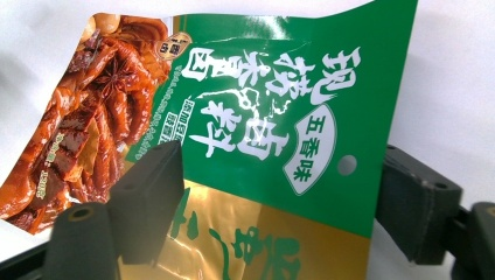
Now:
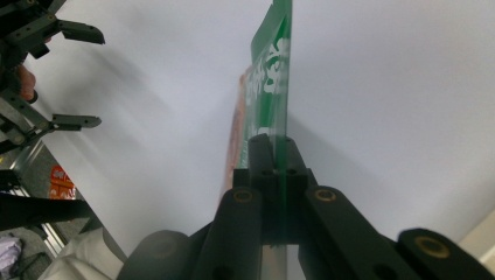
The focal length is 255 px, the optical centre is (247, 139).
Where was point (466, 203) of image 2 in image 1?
out of view
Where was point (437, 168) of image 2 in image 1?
out of view
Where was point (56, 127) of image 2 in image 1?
out of view
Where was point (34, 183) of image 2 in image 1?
out of view
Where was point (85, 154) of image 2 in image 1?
out of view
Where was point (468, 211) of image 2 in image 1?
out of view
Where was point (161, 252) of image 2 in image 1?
on the gripper
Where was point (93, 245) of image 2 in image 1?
out of view
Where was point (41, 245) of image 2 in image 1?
out of view
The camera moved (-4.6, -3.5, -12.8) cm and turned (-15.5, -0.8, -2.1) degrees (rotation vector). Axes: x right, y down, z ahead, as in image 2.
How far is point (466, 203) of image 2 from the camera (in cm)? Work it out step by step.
In image 1: out of view, so can't triangulate
Depth by eye ≈ 21.5 cm
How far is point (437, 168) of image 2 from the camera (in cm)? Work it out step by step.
In image 1: out of view, so can't triangulate
Depth by eye ≈ 22.2 cm
